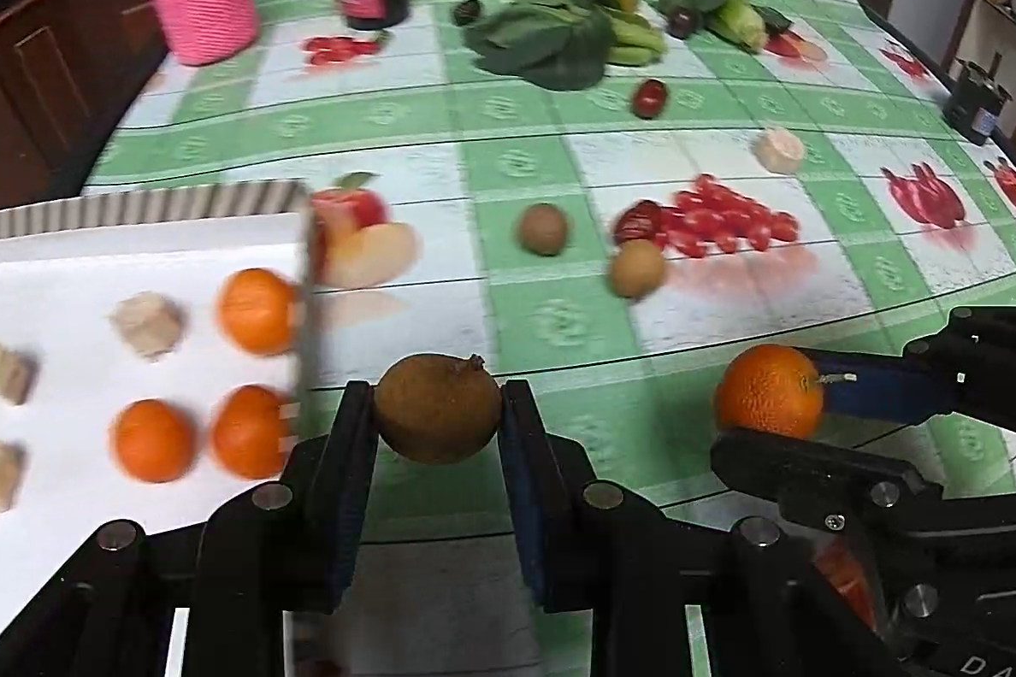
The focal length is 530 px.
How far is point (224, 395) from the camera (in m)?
0.186
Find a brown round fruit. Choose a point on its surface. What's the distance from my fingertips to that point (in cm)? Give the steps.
Where the fingertips would meet: pixel (435, 397), depth: about 13.1 cm
Brown round fruit: pixel (434, 403), depth: about 10.4 cm
Forward = object depth - fingertip depth = 10.4 - 13.1 = -2.7 cm
Right of the fingertips: about 0.0 cm
Down from the fingertips: about -0.6 cm
Straight-line distance = sqrt(forward^2 + right^2 + down^2) = sqrt((-2.7)^2 + 0.0^2 + (-0.6)^2) = 2.8 cm
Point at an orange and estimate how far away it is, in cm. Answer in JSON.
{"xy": [150, 438], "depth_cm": 15.1}
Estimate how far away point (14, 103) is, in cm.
96.2
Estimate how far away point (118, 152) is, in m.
0.301
